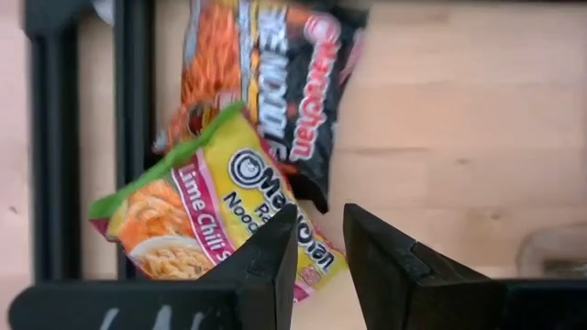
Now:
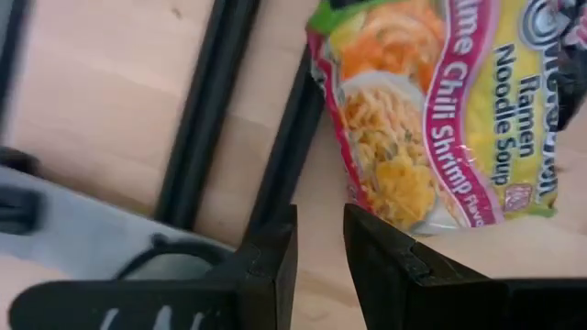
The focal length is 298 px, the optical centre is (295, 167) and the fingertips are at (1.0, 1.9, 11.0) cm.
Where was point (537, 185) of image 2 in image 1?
[317, 263]
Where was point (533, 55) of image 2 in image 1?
[253, 192]
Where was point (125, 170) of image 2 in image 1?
out of view
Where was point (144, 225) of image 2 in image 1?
out of view
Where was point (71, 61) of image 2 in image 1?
out of view
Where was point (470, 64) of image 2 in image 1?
[211, 213]
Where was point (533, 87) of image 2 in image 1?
[265, 211]
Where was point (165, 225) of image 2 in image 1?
out of view
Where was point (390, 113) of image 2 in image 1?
[174, 261]
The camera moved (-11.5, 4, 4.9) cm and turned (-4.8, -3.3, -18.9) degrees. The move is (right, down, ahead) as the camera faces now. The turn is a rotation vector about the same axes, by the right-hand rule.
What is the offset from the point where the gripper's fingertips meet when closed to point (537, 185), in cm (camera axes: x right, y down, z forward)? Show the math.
In image 1: (317, 263)
Lens distortion: small
Corrected for the turn = (317, 263) rotated by (4.8, 3.3, 18.9) degrees = (306, 241)
Shift in x = 306 - 537 = -231 px
Pixels from centre = 306 - 295 = 11 px
Depth = (focal length * move right - pixels from centre * move ahead) / shift = (298 * (-11.5) - 11 * 4.9) / (-231) = (-3427 - 53.9) / (-231) = -3480.9 / (-231) = 15.1 cm
Right of the camera = (x - centre x) * depth / focal length = (537 - 295) * 15.1 / 298 = 12.3 cm
Down from the camera = (y - centre y) * depth / focal length = (185 - 167) * 15.1 / 298 = 0.9 cm
Offset = (right, down, depth) - fingertips = (12.3, 0.9, 15.1) - (1.0, 1.9, 11.0) = (11.3, -1.0, 4.1) cm
If I closed now, would that point be between the fingertips? no
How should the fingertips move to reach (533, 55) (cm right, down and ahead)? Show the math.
In image 1: (253, 192)
Lens distortion: small
Corrected for the turn = (253, 192) rotated by (4.8, 3.3, 18.9) degrees = (268, 155)
Shift in x = 268 - 533 = -265 px
Pixels from centre = 268 - 295 = -27 px
Depth = (focal length * move right - pixels from centre * move ahead) / shift = (298 * (-11.5) - (-27) * 4.9) / (-265) = (-3427 - (-132.3)) / (-265) = -3294.7 / (-265) = 12.4 cm
Right of the camera ~ 10.0 cm
Down from the camera ~ -4.8 cm
Offset = (right, down, depth) - fingertips = (10.0, -4.8, 12.4) - (1.0, 1.9, 11.0) = (9.0, -6.7, 1.4) cm
If I closed now, would that point be between the fingertips? no
